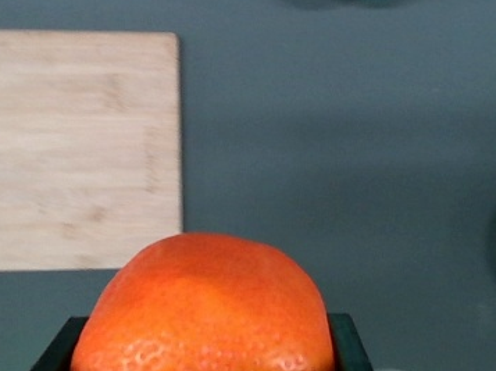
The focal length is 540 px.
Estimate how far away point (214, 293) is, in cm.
12.6
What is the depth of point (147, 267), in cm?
13.8
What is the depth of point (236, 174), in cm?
54.5
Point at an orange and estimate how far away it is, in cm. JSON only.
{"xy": [202, 366], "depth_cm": 11.5}
